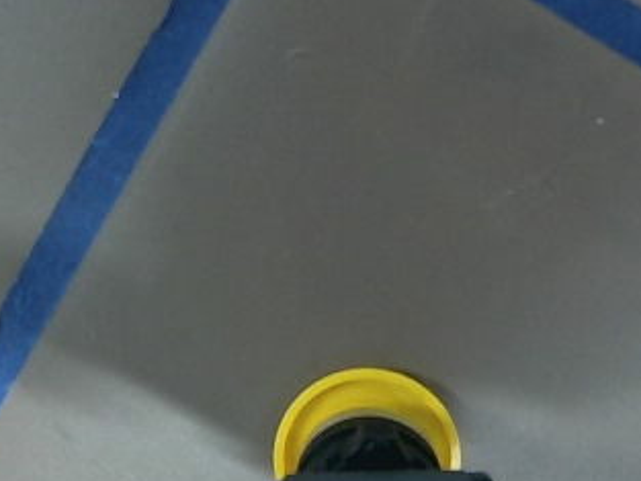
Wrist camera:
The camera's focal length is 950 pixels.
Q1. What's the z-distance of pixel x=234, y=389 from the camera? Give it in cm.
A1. About 20.1 centimetres.

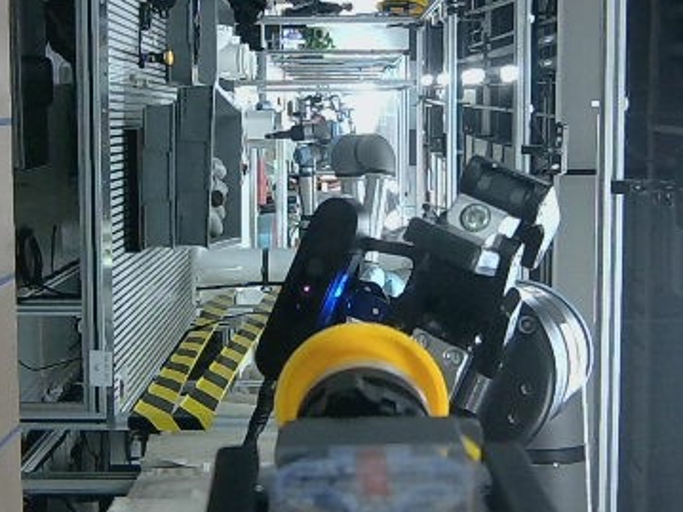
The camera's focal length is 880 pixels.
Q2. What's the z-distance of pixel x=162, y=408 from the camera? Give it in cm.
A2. About 231.1 centimetres.

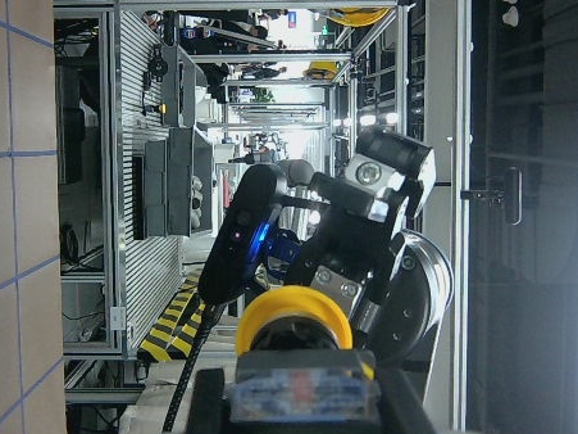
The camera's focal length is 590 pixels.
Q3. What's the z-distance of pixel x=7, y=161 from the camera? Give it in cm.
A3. About 107.6 centimetres.

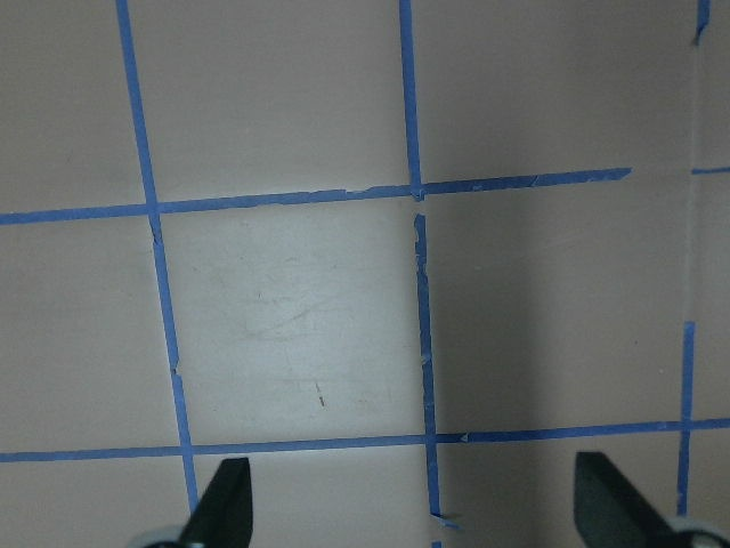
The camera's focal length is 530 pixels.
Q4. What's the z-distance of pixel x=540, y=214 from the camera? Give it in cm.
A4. About 46.8 centimetres.

